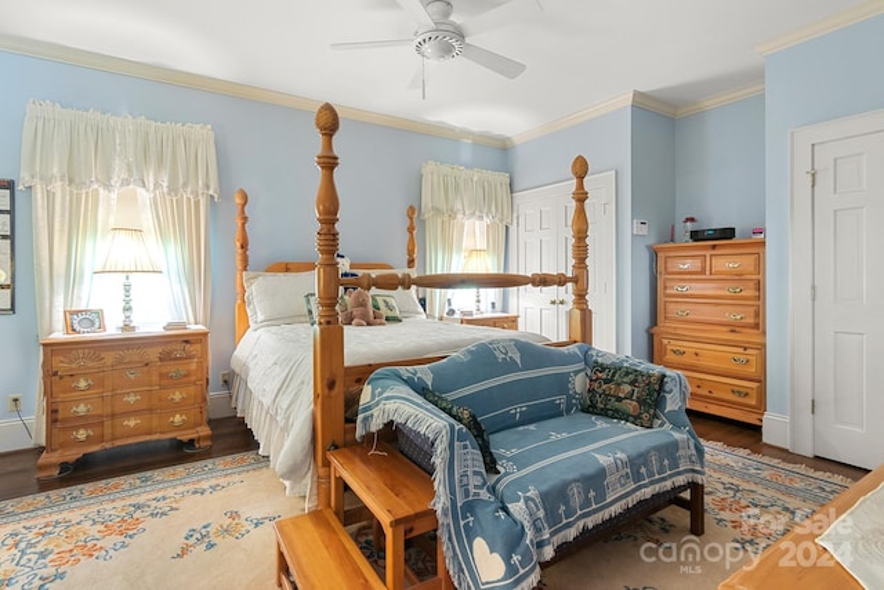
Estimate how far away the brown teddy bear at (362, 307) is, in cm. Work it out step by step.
Edge pixels: (339, 316), (384, 316)
True size ≈ 33.5 cm
Apparent size = 384 − 339 = 45 px
Focal length ≈ 460 px
Depth = focal length × true size ÷ apparent size = 460 × 33.5 ÷ 45 = 342.4 cm
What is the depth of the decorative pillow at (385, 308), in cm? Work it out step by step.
Edge pixels: (371, 295), (401, 320)
True size ≈ 30.6 cm
Apparent size = √((401 − 371)² + (320 − 295)²) = 39 px
Depth = focal length × true size ÷ apparent size = 460 × 30.6 ÷ 39 = 360.9 cm
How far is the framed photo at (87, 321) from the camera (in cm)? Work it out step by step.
Edge pixels: (64, 322), (104, 320)
True size ≈ 26.4 cm
Apparent size = √((104 − 64)² + (322 − 320)²) = 40 px
Depth = focal length × true size ÷ apparent size = 460 × 26.4 ÷ 40 = 303.6 cm
